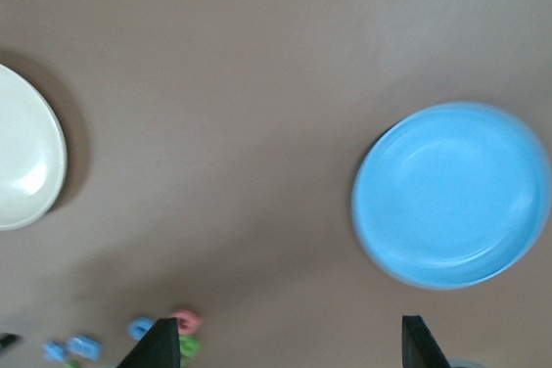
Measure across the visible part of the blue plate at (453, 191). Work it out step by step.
Actual size ≈ 19.5 cm
Edges: (412, 115), (492, 276)
Size in the image = √((492 − 412)² + (276 − 115)²) = 180 px
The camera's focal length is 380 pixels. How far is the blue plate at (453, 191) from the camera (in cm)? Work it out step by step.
Distance = focal length × actual size ÷ size in the image = 380 × 19.5 ÷ 180 = 41.2 cm
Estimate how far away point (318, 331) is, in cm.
47.0
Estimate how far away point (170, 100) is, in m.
0.416
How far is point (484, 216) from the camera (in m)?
0.411
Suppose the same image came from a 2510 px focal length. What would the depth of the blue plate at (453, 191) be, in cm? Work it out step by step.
Distance = focal length × actual size ÷ size in the image = 2510 × 19.5 ÷ 180 = 271.9 cm
